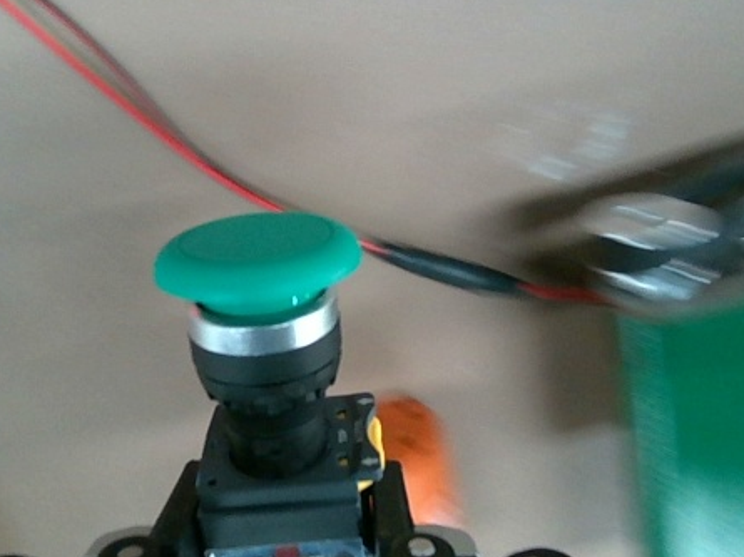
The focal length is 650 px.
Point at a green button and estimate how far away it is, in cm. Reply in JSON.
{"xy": [253, 265], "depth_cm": 11.9}
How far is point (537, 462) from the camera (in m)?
0.291
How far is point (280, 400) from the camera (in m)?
0.123
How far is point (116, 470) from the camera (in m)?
0.276
